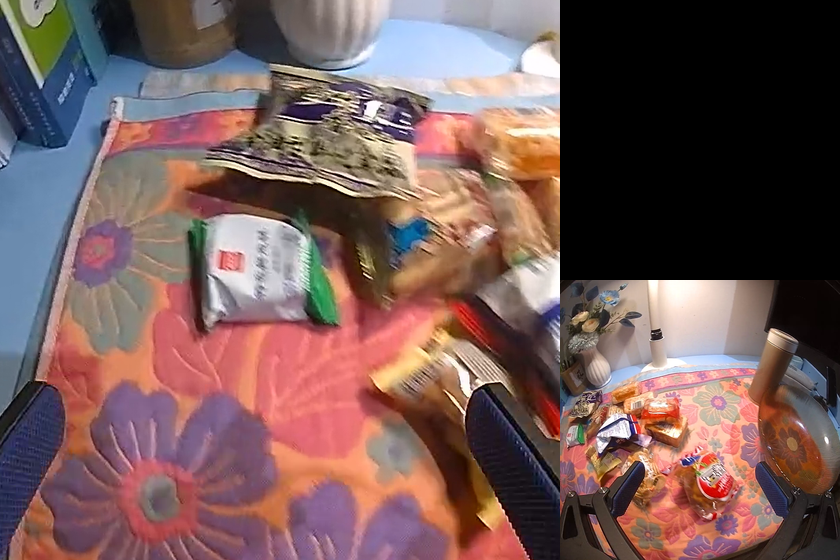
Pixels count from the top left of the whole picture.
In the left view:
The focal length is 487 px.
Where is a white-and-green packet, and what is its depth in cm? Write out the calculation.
Pixel: (260, 273)
Opposite edges: (262, 216), (265, 323)
Apparent size = √((265 − 262)² + (323 − 216)²) = 107 px
True size ≈ 5.6 cm
Distance = focal length × true size ÷ apparent size = 487 × 5.6 ÷ 107 = 25.5 cm
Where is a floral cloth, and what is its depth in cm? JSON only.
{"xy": [224, 542], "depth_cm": 18.5}
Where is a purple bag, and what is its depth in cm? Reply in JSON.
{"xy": [326, 141], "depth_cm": 24.9}
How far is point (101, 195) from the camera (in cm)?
29.8
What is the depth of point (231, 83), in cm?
37.2
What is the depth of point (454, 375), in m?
0.196
